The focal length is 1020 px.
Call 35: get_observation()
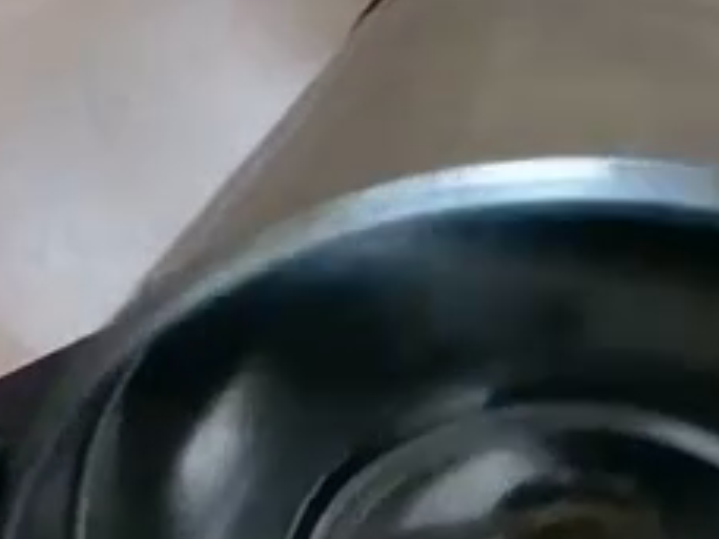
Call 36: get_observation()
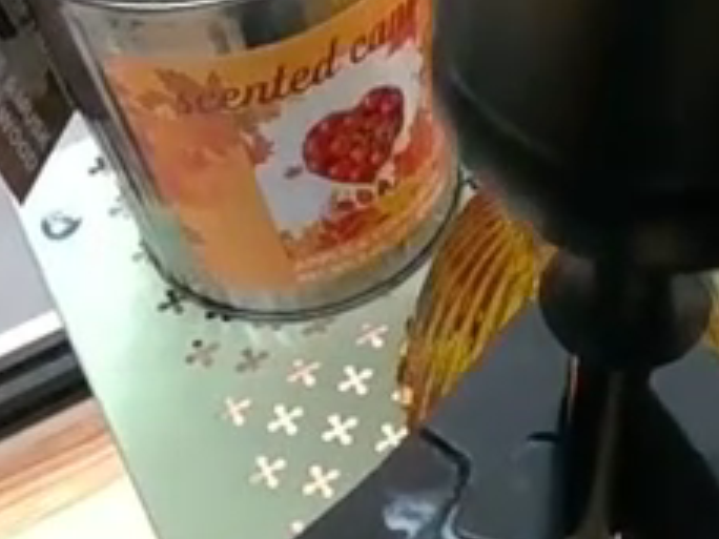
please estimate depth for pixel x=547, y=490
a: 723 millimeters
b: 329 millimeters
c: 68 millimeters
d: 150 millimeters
c: 68 millimeters
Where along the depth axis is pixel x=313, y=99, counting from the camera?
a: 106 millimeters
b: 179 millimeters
b: 179 millimeters
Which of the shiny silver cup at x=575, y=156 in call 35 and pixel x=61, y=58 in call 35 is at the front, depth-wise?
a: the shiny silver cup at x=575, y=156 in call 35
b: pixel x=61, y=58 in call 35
a: the shiny silver cup at x=575, y=156 in call 35
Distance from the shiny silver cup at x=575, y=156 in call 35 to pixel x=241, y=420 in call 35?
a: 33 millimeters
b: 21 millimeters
a: 33 millimeters
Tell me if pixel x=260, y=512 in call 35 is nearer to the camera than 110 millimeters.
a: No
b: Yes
b: Yes
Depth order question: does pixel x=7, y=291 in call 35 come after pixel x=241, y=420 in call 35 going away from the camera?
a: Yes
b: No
a: Yes
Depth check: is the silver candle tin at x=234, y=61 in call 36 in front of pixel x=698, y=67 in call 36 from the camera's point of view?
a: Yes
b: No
b: No
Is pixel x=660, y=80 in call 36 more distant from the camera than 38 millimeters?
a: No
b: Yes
b: Yes
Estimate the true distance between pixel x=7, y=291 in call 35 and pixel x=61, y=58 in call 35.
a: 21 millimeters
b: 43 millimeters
b: 43 millimeters
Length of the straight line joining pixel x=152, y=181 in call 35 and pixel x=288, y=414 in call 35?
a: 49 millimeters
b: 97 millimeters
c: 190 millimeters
b: 97 millimeters
